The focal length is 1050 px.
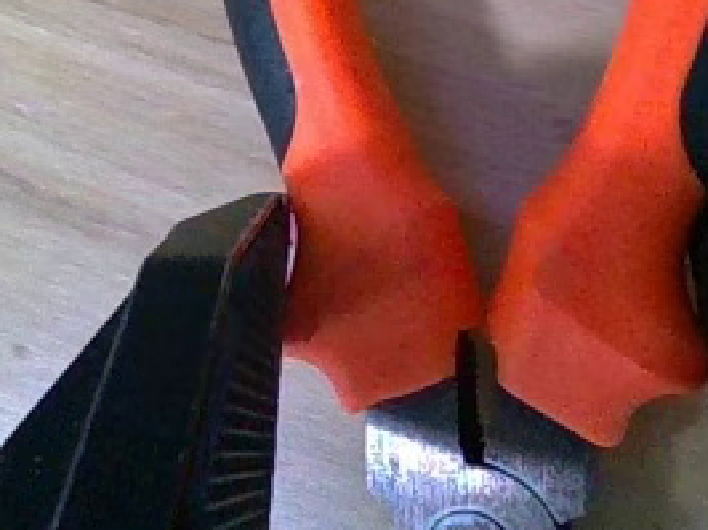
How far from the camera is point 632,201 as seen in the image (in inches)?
3.62

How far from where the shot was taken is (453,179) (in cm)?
11.0

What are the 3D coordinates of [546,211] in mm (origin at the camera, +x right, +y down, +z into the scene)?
(17, -5, 95)

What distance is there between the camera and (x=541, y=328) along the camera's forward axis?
0.09 metres

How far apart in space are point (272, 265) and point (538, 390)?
0.03 meters

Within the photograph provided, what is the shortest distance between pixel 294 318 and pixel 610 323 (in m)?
0.03

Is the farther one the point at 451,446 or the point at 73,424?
the point at 451,446

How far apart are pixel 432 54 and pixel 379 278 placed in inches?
1.06

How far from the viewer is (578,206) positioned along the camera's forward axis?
0.09 meters

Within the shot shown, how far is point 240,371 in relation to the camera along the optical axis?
8.3cm

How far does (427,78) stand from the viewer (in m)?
0.11

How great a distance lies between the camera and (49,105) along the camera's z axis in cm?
12.9

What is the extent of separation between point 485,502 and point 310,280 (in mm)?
26

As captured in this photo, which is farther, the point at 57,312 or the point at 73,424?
the point at 57,312

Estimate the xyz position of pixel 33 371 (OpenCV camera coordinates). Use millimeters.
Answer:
(-39, 13, 132)

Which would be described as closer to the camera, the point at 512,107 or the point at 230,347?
the point at 230,347

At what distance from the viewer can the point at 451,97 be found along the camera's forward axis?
0.11 m

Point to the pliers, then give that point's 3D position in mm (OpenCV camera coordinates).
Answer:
[608,238], at (22, -2, 92)
